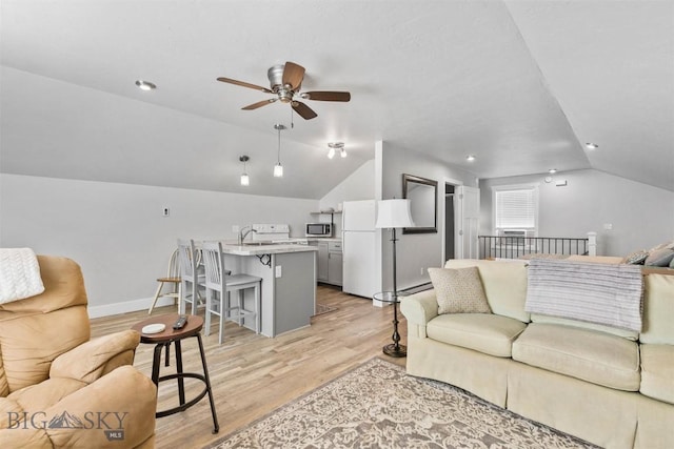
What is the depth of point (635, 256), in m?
3.248
